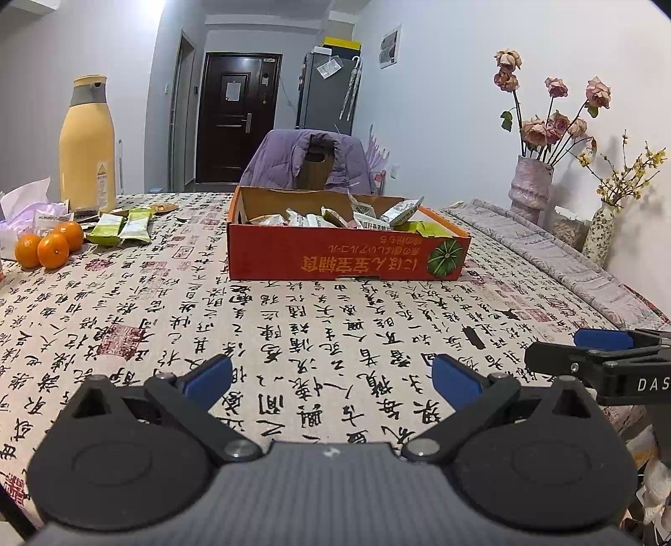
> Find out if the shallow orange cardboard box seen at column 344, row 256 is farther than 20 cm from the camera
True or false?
True.
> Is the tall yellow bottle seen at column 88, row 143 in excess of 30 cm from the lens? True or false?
True.
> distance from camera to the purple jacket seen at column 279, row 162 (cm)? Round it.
~128 cm.
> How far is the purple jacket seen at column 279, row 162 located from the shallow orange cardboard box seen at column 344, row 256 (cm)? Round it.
~105 cm.
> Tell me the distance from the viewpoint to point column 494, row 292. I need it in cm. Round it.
~43 cm.
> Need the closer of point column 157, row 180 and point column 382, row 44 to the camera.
Point column 382, row 44.
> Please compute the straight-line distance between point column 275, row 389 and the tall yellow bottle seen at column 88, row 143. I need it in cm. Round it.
~61 cm.
